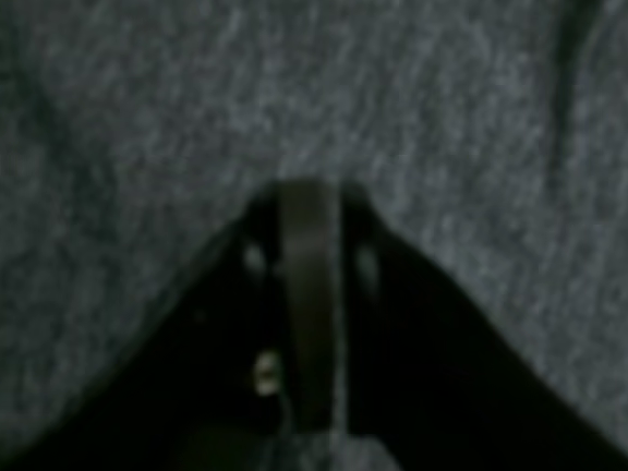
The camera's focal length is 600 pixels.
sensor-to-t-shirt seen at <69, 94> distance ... 12 centimeters.
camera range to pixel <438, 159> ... 13 centimeters.
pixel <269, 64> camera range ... 13 centimeters.
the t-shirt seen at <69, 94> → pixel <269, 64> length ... 4 centimeters.
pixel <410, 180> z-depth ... 13 centimeters.
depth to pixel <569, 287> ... 13 centimeters.
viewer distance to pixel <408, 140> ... 13 centimeters.
